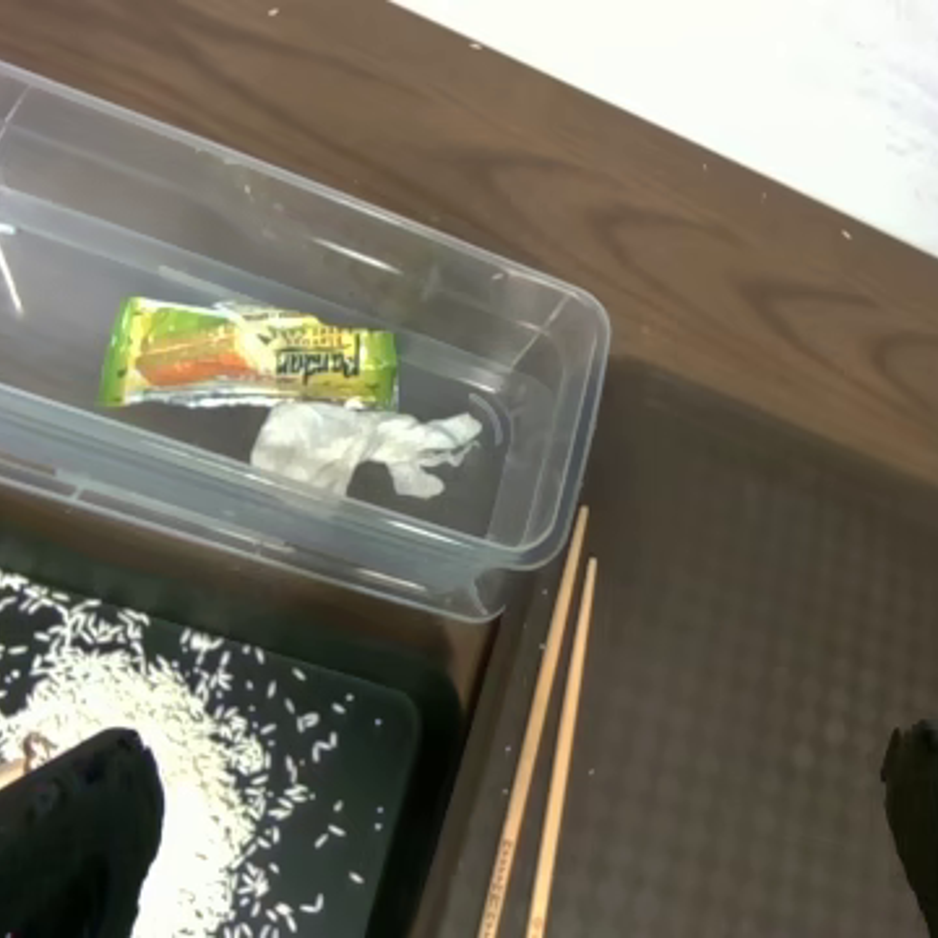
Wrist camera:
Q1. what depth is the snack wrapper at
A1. About 409 mm.

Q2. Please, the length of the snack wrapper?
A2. About 132 mm.

